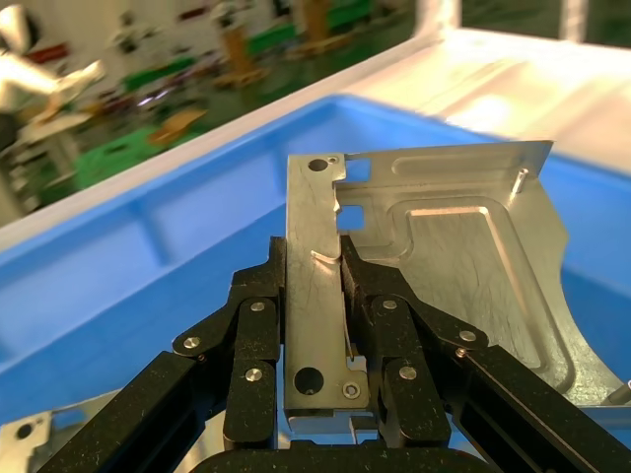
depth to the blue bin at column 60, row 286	27.0 cm
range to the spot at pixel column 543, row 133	43.5 cm
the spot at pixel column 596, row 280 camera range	28.1 cm
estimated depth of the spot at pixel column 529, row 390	9.1 cm
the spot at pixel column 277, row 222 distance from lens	35.7 cm
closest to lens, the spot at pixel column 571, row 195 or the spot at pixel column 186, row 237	the spot at pixel column 571, row 195
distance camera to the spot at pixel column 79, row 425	21.8 cm
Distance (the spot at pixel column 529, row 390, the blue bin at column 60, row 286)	27.7 cm
